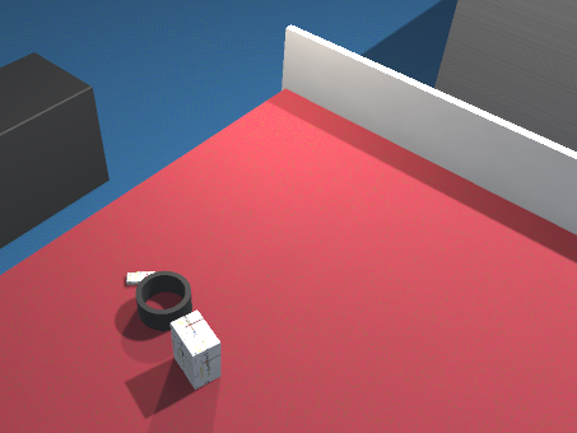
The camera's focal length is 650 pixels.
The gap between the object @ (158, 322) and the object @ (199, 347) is 5 cm.
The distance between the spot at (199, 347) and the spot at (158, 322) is 14 cm.
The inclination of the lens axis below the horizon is 44°.
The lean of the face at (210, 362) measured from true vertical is 0°.
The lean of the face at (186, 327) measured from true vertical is 90°.
